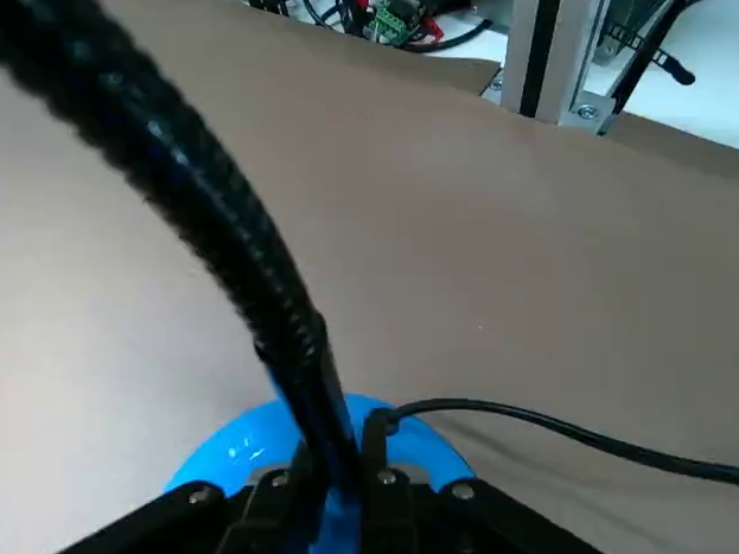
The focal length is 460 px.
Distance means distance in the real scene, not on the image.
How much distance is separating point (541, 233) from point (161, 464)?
0.210 m

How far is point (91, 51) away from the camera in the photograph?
0.133 feet

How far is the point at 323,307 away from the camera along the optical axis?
0.753ft

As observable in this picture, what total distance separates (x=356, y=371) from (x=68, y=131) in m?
0.294

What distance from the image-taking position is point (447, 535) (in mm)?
98

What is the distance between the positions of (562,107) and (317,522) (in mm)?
250

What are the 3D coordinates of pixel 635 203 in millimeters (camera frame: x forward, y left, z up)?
(238, -140, 39)

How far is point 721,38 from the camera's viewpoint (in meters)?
0.318

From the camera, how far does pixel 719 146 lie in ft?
0.823

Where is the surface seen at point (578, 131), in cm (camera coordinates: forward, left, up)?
(26.8, -12.3, 8.6)

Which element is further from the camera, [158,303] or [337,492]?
[158,303]

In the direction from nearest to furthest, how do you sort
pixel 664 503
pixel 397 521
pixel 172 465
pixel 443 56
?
pixel 397 521 → pixel 664 503 → pixel 172 465 → pixel 443 56

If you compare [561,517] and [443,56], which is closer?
[561,517]

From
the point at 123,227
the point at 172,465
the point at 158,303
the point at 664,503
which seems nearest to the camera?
the point at 664,503

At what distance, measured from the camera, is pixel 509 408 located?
7.31 inches

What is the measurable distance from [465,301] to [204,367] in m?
0.130

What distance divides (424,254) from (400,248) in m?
0.013

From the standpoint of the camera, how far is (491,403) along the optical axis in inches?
7.37

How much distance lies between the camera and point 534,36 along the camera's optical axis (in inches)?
9.39

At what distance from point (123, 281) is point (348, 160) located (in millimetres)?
147

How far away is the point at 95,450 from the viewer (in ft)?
0.674

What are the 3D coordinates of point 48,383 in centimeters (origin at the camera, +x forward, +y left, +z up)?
(22.7, 15.9, -5.3)

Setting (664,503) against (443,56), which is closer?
(664,503)
